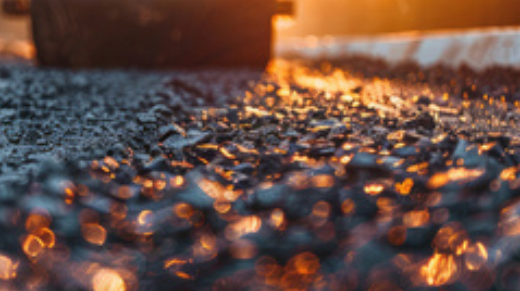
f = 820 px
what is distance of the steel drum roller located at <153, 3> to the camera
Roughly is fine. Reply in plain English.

About 474 cm from the camera.

